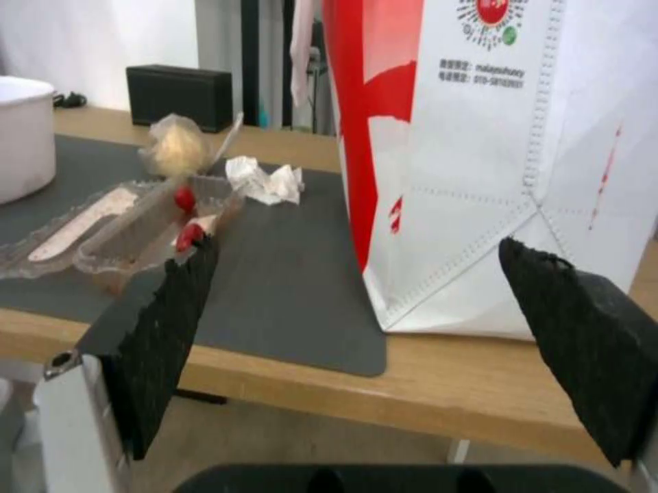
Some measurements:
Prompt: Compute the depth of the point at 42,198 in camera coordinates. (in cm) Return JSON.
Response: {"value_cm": 42.1}

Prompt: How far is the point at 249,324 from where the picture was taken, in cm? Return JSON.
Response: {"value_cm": 28.5}

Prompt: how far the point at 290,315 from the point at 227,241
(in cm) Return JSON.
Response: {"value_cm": 12.7}

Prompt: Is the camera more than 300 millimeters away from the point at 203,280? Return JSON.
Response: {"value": false}

